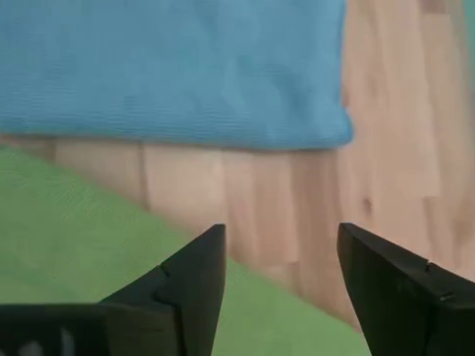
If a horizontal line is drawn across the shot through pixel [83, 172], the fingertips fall below it.
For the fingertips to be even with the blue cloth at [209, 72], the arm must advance 10.8cm.
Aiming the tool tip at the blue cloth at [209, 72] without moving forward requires 3.6cm left and 4.8cm up.
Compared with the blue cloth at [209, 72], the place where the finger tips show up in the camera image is lower.
